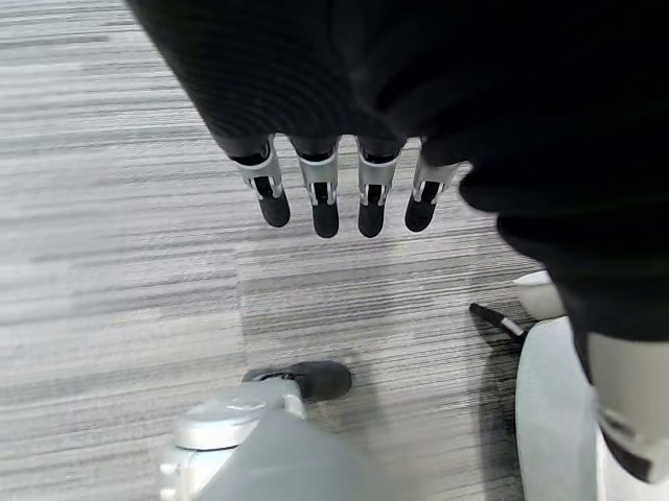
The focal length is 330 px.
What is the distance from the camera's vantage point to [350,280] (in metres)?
0.563

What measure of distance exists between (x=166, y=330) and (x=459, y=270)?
0.503m

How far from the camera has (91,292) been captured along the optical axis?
0.526 m

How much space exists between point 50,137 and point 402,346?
2.272ft

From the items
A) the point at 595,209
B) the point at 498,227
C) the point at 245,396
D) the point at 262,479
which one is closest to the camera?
the point at 595,209

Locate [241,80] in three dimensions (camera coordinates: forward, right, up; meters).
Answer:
(0.070, -0.021, 0.040)

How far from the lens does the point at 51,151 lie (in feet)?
1.796

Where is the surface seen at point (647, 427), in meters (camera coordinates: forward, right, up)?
(0.122, 0.115, -0.060)

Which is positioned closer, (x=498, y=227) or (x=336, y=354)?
(x=498, y=227)

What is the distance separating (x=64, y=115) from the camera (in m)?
0.554

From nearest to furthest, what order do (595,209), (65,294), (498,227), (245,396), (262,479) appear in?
(595,209) → (498,227) → (262,479) → (245,396) → (65,294)

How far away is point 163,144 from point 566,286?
2.108 ft

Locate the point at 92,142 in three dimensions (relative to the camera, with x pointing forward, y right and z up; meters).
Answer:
(0.555, -0.422, 0.215)

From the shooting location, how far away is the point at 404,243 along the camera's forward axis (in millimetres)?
579

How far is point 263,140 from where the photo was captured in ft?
0.310

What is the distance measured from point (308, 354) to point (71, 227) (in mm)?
441

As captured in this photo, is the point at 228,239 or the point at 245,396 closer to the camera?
the point at 245,396

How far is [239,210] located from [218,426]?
0.404m

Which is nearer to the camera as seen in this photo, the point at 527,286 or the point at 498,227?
the point at 498,227

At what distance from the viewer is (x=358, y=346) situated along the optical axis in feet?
1.812

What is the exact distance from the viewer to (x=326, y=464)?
0.643ft

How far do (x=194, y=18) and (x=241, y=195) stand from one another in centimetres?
53.2

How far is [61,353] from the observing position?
1.665 feet
